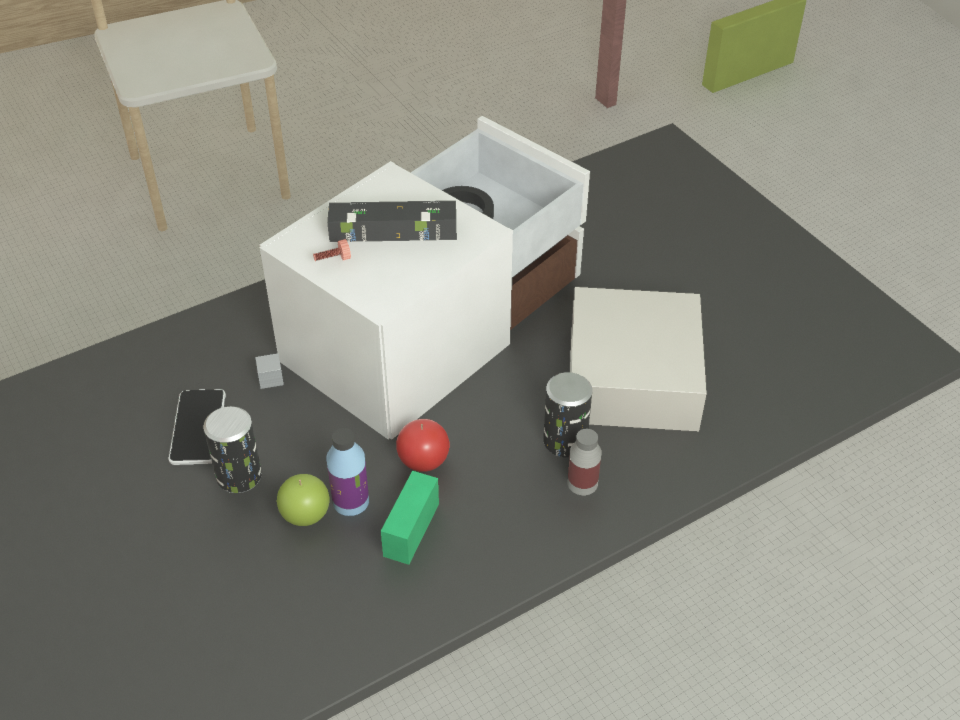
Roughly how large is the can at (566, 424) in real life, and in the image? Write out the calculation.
Actual span ~ 13.0 cm
Endpoints: (565, 456), (570, 372)
Span in the image = sqrt((570 - 565)**2 + (456 - 372)**2) = 84 px
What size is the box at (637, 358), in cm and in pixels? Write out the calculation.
Actual span ~ 19.8 cm
Endpoints: (571, 355), (703, 362)
Span in the image = sqrt((703 - 571)**2 + (362 - 355)**2) = 132 px
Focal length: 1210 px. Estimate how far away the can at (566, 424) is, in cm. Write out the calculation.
Depth = focal length * actual span / span in the image = 1210 * 13.0 / 84 = 187.3 cm
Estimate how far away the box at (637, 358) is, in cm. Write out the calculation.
Depth = focal length * actual span / span in the image = 1210 * 19.8 / 132 = 181.5 cm
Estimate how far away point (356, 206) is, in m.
1.77
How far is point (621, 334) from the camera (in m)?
1.86
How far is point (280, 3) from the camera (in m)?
4.49
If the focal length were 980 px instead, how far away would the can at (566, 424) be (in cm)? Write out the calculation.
Depth = focal length * actual span / span in the image = 980 * 13.0 / 84 = 151.7 cm
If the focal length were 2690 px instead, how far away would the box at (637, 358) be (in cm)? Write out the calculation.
Depth = focal length * actual span / span in the image = 2690 * 19.8 / 132 = 403.5 cm
